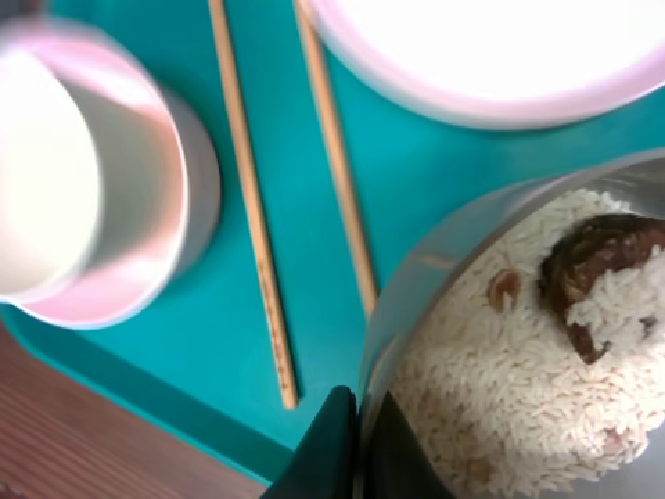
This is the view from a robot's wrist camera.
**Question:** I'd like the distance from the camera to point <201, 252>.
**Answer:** Looks like 222 millimetres.

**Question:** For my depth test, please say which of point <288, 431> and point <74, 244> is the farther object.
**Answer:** That's point <288, 431>.

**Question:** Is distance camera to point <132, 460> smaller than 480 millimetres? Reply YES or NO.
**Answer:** YES.

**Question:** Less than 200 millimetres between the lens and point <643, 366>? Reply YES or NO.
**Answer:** YES.

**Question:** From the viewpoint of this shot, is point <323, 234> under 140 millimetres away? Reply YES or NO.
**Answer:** NO.

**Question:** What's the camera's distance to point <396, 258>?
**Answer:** The depth is 202 millimetres.

